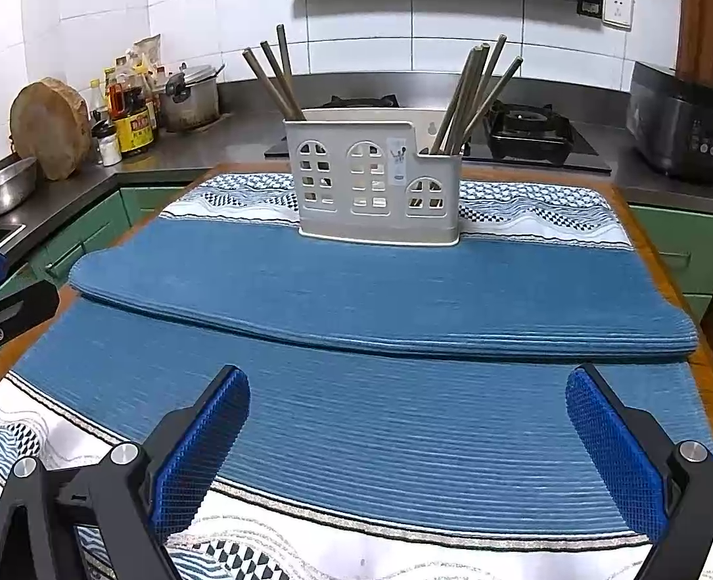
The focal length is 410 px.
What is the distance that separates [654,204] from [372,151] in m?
0.612

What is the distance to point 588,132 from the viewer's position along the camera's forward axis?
904mm

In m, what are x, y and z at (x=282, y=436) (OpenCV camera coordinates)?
(-0.054, 0.105, 0.275)

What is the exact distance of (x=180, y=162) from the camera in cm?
88.5

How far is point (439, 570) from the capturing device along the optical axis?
7.38 inches

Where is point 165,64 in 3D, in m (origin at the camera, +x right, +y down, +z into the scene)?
(-0.738, -0.806, 1.215)

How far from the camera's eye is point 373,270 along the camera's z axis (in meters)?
0.416

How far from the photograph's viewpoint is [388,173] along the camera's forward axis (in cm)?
40.5

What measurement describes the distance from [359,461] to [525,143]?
0.815m

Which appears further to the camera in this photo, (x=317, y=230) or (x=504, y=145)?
(x=504, y=145)

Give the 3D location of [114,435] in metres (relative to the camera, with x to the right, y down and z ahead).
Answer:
(-0.200, 0.121, 0.274)

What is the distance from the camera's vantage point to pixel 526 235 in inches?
17.50

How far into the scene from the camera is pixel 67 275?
0.788 meters

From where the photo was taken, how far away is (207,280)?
0.424 meters

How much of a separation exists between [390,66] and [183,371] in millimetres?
1081

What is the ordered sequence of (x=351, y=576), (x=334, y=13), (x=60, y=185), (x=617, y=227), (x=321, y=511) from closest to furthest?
(x=351, y=576), (x=321, y=511), (x=617, y=227), (x=60, y=185), (x=334, y=13)

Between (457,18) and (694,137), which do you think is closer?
(694,137)

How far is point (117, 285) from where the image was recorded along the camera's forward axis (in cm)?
41.2

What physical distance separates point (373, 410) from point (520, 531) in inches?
5.34

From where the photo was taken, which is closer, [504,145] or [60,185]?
[504,145]

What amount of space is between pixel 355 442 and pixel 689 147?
85.1 cm

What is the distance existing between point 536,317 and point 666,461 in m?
0.282

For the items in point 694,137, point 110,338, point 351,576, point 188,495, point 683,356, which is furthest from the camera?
point 694,137
